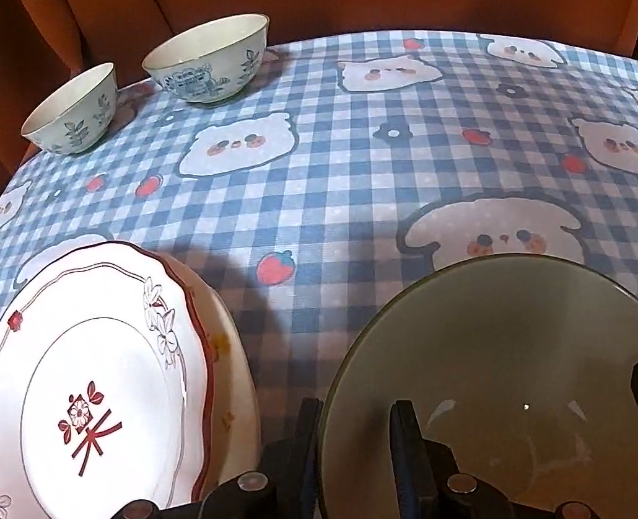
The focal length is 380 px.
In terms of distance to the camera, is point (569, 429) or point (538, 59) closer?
point (569, 429)

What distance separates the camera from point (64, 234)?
284 mm

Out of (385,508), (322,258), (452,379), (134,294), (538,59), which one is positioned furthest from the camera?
(538,59)

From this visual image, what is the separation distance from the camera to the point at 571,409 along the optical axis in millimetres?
111

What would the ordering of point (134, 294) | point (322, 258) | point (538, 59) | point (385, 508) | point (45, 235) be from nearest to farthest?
point (385, 508), point (134, 294), point (322, 258), point (45, 235), point (538, 59)

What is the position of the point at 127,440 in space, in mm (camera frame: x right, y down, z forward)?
(-89, 77, 142)

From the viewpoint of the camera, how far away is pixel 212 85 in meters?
0.31

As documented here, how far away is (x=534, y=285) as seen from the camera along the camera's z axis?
0.11m

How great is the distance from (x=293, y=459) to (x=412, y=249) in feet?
0.50

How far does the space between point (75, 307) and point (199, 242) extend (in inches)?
3.63

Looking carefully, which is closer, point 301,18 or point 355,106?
point 355,106

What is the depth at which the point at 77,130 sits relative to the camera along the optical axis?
31.7 cm

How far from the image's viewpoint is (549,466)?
109 mm

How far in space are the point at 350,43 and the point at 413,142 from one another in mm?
212

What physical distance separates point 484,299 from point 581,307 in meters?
0.04

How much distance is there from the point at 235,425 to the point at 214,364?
0.081ft

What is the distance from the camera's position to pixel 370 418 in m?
0.10

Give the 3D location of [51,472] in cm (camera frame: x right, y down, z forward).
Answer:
(-14.4, 10.2, 13.8)

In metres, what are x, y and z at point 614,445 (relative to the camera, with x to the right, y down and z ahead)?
(0.106, 0.063, 0.094)

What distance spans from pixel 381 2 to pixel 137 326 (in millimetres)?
421

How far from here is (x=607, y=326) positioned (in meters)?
0.10

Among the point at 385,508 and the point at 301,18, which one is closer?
the point at 385,508

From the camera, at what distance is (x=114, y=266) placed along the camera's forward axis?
6.58 inches
